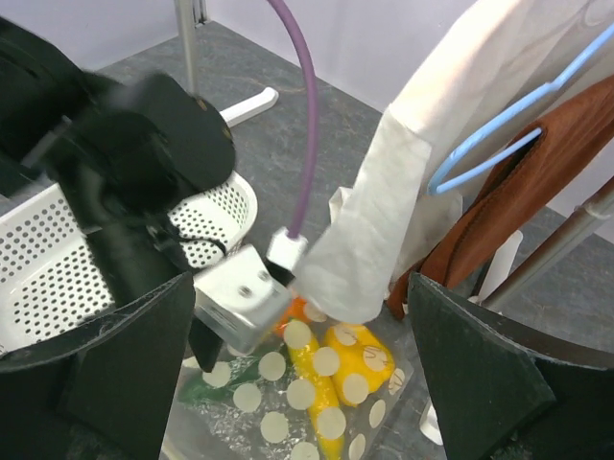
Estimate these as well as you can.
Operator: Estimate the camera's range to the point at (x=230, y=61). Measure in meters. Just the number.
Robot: 0.843
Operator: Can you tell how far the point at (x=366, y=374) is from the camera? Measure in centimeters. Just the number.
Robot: 40.6
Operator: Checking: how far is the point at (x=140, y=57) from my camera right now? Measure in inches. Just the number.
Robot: 32.2
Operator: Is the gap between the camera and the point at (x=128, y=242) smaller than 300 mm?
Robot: Yes
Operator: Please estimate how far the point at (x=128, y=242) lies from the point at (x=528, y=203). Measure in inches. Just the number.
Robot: 13.7
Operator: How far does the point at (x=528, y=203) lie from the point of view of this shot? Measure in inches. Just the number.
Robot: 14.0
